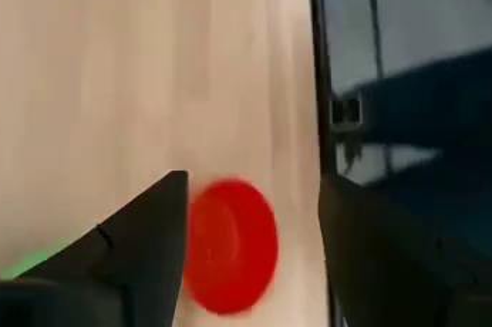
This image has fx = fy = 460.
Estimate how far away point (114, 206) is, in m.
0.39
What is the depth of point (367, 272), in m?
0.08
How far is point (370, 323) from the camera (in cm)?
7.9
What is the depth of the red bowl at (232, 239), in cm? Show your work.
Physical size ≈ 12.4 cm
Edges: (227, 312), (238, 179)
Size in the image = √((238 − 227)² + (312 − 179)²) = 133 px
Distance from the camera = focal length × physical size ÷ size in the image = 460 × 12.4 ÷ 133 = 42.9 cm
